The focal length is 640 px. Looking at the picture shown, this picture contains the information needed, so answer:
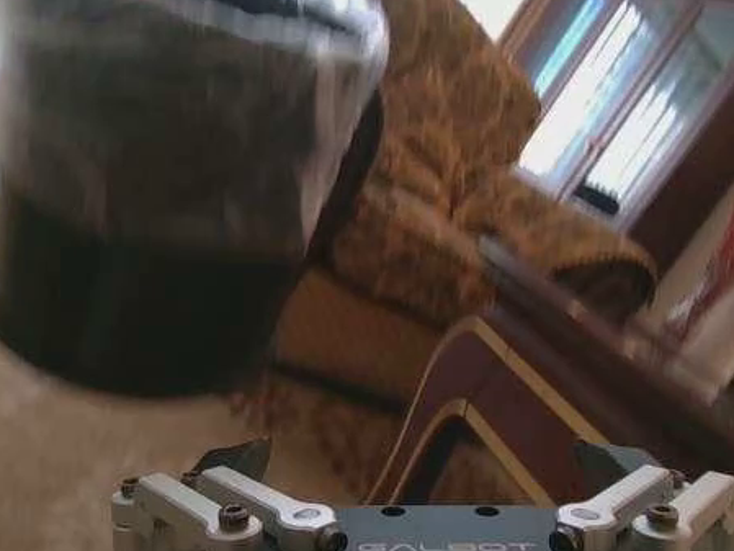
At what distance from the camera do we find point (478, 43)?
1822 millimetres

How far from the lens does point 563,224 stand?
5.243 feet

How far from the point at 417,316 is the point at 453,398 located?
521 millimetres

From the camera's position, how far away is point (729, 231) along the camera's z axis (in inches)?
99.04

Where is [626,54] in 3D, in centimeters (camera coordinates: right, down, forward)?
(127.5, -108.2, 311.3)

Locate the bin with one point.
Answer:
(147, 152)

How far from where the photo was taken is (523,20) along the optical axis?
3.781 meters

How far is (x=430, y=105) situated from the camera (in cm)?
171.0

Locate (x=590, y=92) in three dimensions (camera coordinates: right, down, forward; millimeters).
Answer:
(1132, -925, 3215)

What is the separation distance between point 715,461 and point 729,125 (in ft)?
8.438

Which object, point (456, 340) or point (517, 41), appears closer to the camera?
point (456, 340)

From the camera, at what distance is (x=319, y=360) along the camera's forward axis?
132.6 cm

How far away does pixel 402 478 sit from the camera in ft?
2.769

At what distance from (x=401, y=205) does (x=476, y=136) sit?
0.738 meters

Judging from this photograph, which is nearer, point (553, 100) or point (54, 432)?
point (54, 432)

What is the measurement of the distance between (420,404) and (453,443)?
0.069 m

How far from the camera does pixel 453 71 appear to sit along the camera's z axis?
178.8 centimetres

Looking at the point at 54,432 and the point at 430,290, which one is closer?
the point at 54,432
